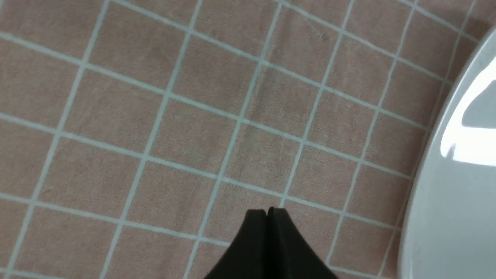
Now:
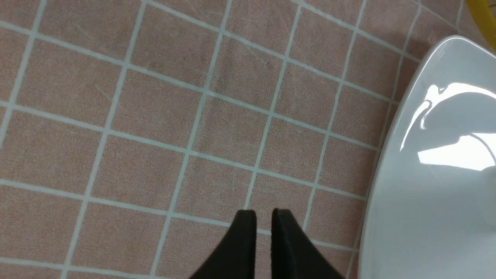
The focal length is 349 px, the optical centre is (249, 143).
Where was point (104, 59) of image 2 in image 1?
[168, 24]
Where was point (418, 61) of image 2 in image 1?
[476, 41]
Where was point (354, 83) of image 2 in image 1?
[408, 59]
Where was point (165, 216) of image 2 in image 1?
[215, 180]
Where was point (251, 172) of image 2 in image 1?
[298, 143]
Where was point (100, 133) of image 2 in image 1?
[161, 96]
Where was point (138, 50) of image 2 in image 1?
[200, 17]
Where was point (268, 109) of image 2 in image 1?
[320, 82]
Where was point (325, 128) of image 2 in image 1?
[376, 104]
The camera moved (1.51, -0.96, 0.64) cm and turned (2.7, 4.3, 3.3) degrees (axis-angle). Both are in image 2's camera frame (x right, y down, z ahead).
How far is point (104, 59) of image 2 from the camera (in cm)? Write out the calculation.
Same point in image 1: (168, 24)
Lens distortion: small
With the camera's turn undone = (168, 24) rotated by (-2.7, -4.3, -3.3) degrees = (135, 45)
Shift in x = 135 − 104 = 31 px
Pixels from centre = 135 − 249 = -114 px
Depth = (focal length × move right − pixels from centre × move ahead) / shift = (349 × 1.51 − (-114) × 0.64) / 31 = (526.99 − (-72.96)) / 31 = 599.95 / 31 = 19.4 cm
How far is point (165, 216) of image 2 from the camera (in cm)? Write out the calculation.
Same point in image 1: (215, 180)
Lens distortion: small
With the camera's turn undone = (215, 180) rotated by (-2.7, -4.3, -3.3) degrees = (191, 200)
Shift in x = 191 − 165 = 26 px
Pixels from centre = 191 − 249 = -58 px
Depth = (focal length × move right − pixels from centre × move ahead) / shift = (349 × 1.51 − (-58) × 0.64) / 26 = (526.99 − (-37.12)) / 26 = 564.11 / 26 = 21.7 cm
